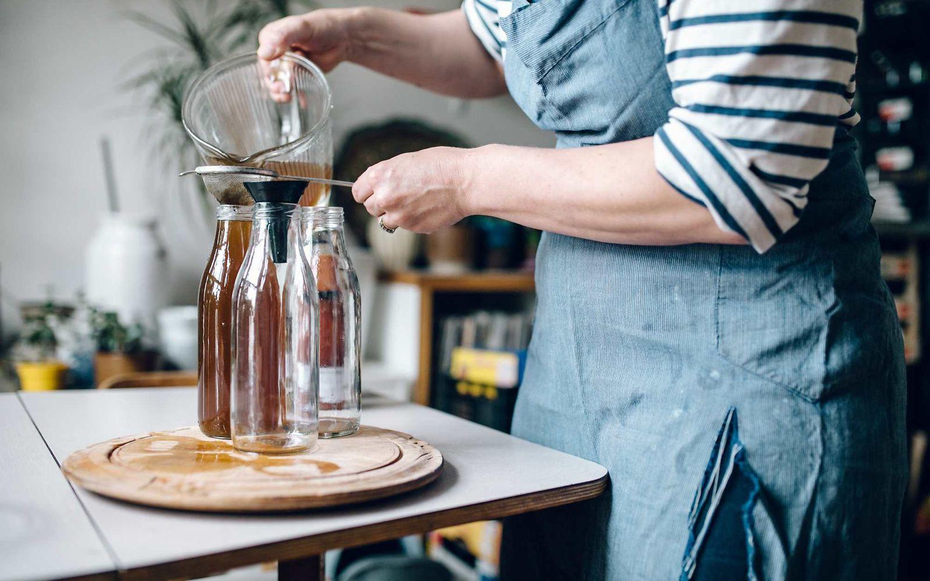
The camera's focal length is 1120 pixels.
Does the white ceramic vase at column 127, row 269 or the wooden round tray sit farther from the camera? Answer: the white ceramic vase
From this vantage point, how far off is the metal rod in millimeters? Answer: 2592 mm
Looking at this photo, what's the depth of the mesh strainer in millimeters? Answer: 1170 mm
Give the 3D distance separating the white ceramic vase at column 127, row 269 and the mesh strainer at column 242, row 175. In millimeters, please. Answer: 1341 mm
